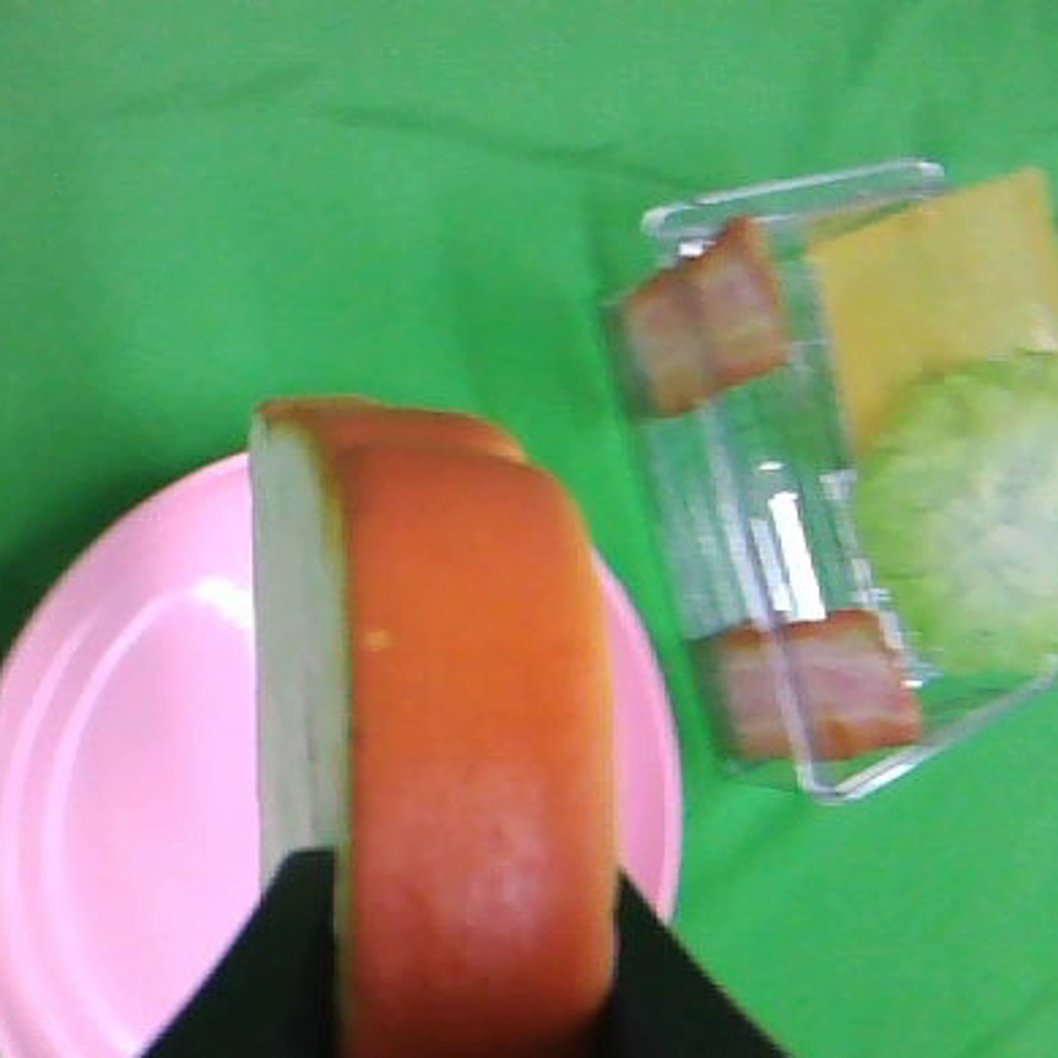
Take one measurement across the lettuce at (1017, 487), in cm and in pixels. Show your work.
Physical size ≈ 11.2 cm
Endpoints: (1017, 356), (1017, 671)
Size in the image = 671 − 356 = 315 px
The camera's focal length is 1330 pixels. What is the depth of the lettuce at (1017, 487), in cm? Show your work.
Depth = focal length × physical size / size in the image = 1330 × 11.2 / 315 = 47.3 cm
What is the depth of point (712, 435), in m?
0.427
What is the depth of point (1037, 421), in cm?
47.1
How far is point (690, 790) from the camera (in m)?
0.452
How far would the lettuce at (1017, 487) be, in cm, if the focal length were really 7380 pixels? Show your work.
Depth = focal length × physical size / size in the image = 7380 × 11.2 / 315 = 262.4 cm
